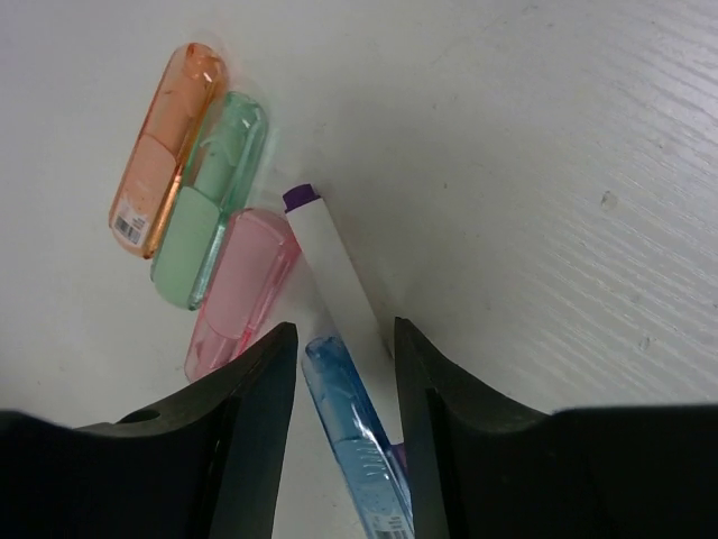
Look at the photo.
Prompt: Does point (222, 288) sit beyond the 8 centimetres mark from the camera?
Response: yep

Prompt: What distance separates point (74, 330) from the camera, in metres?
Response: Approximately 0.228 metres.

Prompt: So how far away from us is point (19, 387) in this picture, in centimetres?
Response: Point (19, 387) sits about 26.4 centimetres away.

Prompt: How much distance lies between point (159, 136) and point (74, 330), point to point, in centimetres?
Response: ~12.9 centimetres

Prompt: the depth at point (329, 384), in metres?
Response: Approximately 0.156 metres.

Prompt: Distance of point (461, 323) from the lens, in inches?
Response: Roughly 5.7 inches.

